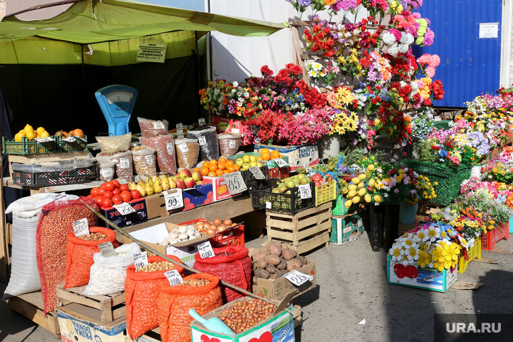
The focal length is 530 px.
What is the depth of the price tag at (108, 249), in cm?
427.0
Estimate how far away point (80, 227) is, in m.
4.54
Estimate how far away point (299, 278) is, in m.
4.62
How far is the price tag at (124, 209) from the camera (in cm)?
525.8
